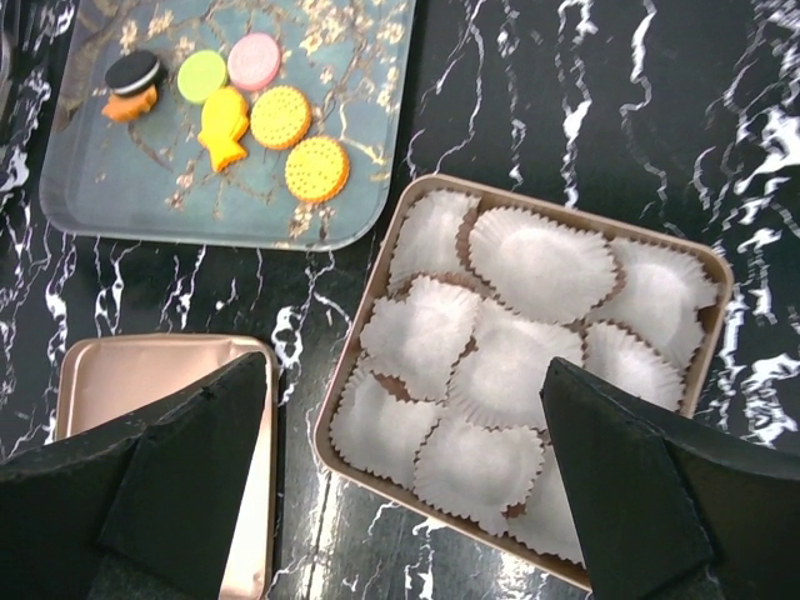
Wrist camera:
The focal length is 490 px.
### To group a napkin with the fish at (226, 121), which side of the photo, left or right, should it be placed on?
left

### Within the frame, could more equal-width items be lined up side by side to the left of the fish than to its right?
no

